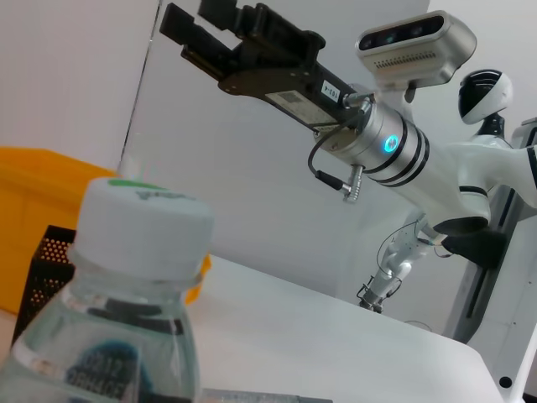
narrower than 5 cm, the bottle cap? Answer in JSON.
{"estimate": true}
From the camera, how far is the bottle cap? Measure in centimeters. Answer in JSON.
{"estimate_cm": 11.3}
